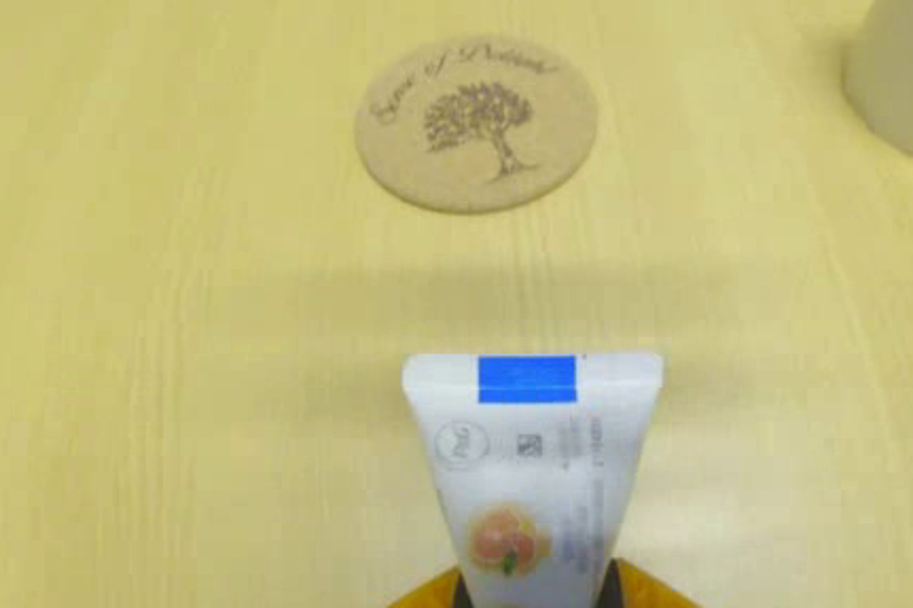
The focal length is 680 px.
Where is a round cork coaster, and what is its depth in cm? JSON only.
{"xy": [475, 117], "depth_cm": 28.0}
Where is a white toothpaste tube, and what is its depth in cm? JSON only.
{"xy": [530, 424], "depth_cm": 10.7}
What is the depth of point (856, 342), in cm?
23.2
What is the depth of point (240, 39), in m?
0.319
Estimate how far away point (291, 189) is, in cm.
26.7
